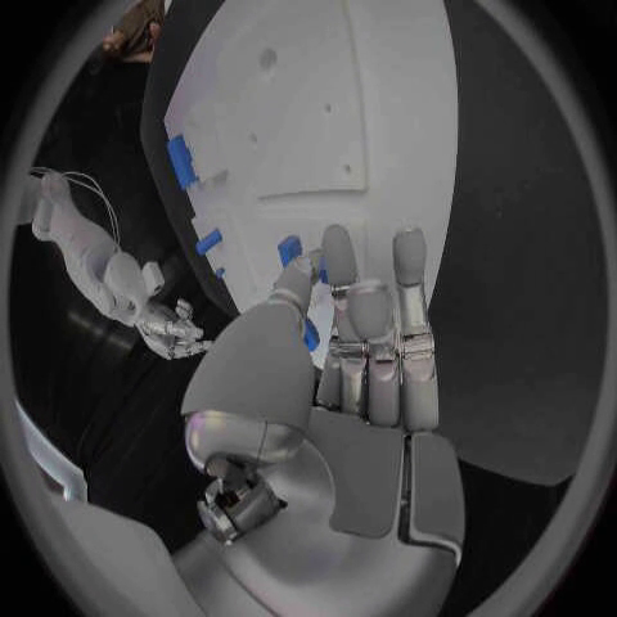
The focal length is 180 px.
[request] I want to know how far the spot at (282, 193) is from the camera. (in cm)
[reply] Roughly 12.9 cm.
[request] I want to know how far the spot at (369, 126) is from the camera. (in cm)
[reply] Roughly 7.5 cm.
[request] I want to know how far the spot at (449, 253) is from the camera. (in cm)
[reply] Roughly 8.9 cm.
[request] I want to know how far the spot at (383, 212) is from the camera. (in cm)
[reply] Roughly 10.0 cm.
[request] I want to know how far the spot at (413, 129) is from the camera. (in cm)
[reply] Roughly 6.3 cm.
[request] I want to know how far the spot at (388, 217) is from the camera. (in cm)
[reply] Roughly 10.0 cm.
